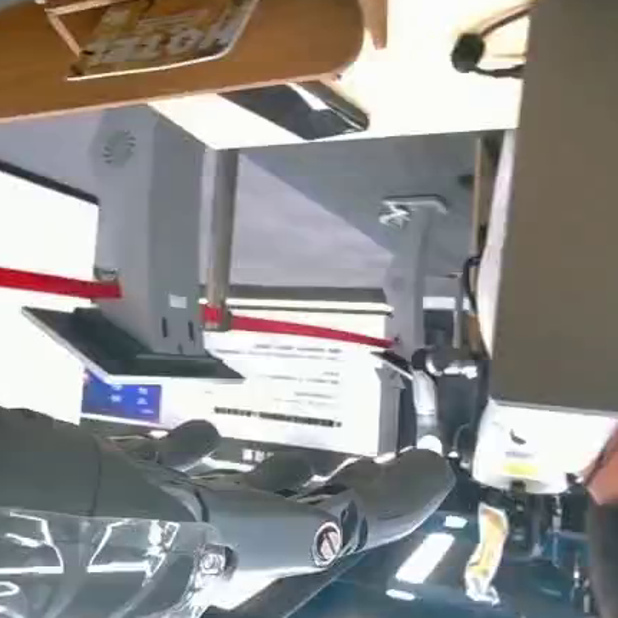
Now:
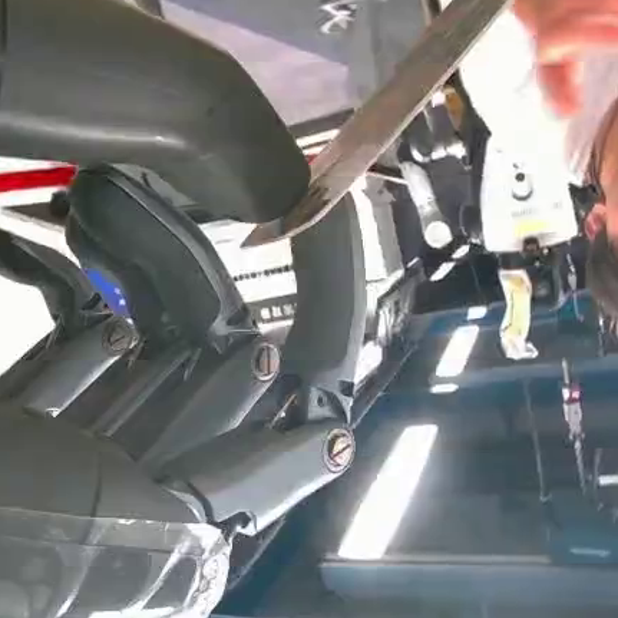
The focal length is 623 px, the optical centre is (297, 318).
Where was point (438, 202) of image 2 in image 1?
[438, 418]
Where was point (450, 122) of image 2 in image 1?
[470, 344]
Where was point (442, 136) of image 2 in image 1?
[459, 356]
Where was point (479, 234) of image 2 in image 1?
[470, 460]
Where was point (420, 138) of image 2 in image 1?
[438, 354]
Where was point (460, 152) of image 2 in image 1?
[472, 374]
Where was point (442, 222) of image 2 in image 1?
[436, 438]
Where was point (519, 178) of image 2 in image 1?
[521, 421]
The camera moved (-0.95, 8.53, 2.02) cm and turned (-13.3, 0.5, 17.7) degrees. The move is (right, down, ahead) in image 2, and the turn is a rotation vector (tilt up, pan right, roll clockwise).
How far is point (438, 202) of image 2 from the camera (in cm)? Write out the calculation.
Match in image 1: (438, 418)
Lens distortion: small
Without the rotation = (438, 418) rotated by (13.3, -0.5, -17.7) degrees = (433, 228)
Shift in y = 228 − 202 = 26 px
Pixels from centre = 228 − 318 = -90 px
Depth = (focal length × move down − pixels from centre × move ahead) / shift = (623 × 8.53 − (-90) × 2.02) / 26 = (5314.19 − (-181.8)) / 26 = 5495.99 / 26 = 211.4 cm
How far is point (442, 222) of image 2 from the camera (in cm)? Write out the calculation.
Match in image 1: (436, 438)
Lens distortion: small
Without the rotation = (436, 438) rotated by (13.3, -0.5, -17.7) degrees = (437, 248)
Shift in y = 248 − 222 = 26 px
Pixels from centre = 248 − 318 = -70 px
Depth = (focal length × move down − pixels from centre × move ahead) / shift = (623 × 8.53 − (-70) × 2.02) / 26 = (5314.19 − (-141.4)) / 26 = 5455.59 / 26 = 209.8 cm
